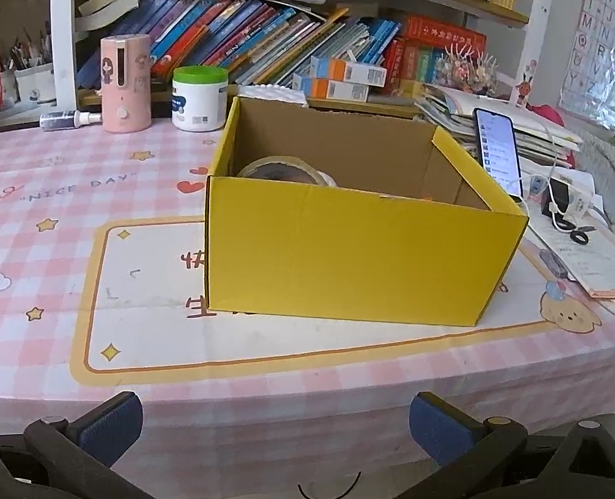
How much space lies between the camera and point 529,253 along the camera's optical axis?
1.644 ft

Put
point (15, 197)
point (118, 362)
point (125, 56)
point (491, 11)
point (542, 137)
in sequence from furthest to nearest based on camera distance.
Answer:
point (491, 11) > point (542, 137) > point (125, 56) > point (15, 197) > point (118, 362)

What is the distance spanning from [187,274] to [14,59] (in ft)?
2.617

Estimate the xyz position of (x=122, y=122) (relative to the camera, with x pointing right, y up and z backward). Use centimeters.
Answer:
(-29.8, 21.8, -61.8)

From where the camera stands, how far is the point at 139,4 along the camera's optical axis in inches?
24.67

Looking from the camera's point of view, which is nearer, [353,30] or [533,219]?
[533,219]

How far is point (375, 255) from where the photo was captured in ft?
0.995

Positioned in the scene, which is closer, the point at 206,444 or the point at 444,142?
the point at 206,444

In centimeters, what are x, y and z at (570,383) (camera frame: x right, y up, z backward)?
(30.8, -14.3, -39.1)

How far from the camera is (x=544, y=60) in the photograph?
43.50 inches

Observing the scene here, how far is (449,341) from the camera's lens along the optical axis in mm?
342

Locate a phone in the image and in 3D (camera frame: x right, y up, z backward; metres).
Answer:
[499,151], at (0.312, 0.166, -0.615)

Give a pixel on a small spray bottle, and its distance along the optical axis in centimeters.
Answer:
(70, 119), 62.5 centimeters

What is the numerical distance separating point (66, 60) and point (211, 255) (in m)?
0.579

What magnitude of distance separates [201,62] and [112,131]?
239 millimetres

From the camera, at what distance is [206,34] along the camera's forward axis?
71.8 centimetres

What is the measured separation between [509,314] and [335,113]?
284 mm

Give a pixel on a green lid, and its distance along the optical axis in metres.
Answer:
(200, 75), 0.605 metres

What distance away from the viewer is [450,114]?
25.96 inches

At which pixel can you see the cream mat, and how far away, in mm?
(145, 311), 315 mm

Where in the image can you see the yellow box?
[360, 255]

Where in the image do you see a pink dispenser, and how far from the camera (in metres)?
(124,83), 0.582 metres

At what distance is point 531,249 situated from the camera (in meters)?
0.512
